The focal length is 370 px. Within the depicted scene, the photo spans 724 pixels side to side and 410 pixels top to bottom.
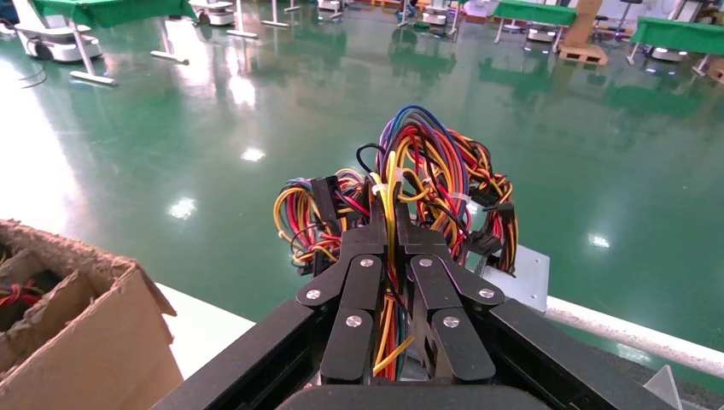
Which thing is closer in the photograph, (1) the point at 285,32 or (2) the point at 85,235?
(2) the point at 85,235

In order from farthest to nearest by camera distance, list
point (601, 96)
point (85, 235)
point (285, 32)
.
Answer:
point (285, 32) → point (601, 96) → point (85, 235)

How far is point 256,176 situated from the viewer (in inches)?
87.56

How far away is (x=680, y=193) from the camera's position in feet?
8.004

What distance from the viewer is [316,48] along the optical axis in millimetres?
4681

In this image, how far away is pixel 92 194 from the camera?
6.568 feet

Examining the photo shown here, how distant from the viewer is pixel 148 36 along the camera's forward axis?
14.391ft

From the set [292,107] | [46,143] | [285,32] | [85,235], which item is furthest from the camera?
[285,32]

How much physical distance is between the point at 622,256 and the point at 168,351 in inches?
83.95

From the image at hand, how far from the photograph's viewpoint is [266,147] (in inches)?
98.89

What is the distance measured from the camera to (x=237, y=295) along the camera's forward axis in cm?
153.8

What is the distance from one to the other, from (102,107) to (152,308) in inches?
121.24

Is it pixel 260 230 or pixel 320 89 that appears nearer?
pixel 260 230

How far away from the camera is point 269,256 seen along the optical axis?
171.3 centimetres

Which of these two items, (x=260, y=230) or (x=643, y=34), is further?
(x=643, y=34)

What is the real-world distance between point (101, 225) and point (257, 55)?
9.814 feet

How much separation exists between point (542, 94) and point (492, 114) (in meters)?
0.944

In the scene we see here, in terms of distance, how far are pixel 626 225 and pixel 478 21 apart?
5.953 m

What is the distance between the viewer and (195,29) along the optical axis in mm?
4828

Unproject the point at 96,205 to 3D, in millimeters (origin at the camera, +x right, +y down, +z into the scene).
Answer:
(-1406, -21, 1938)

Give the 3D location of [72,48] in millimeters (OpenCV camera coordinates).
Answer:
(-2695, -1488, 3407)

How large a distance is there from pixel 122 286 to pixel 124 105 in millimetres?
3065

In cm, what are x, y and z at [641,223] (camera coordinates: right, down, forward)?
(161.1, 8.1, 215.0)
